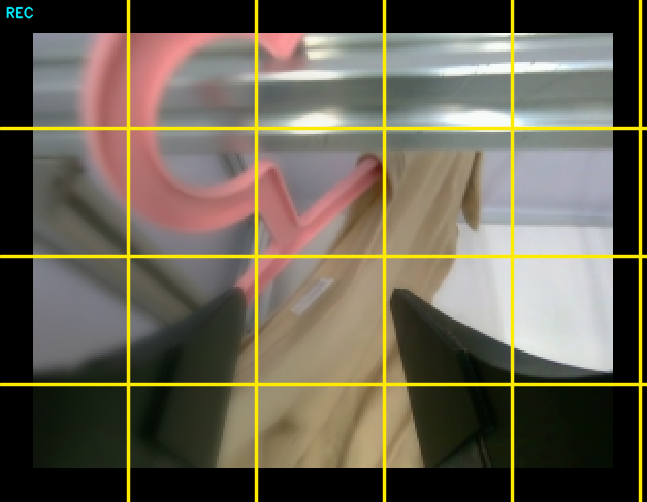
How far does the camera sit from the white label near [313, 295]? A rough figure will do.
Estimated at 226 millimetres.
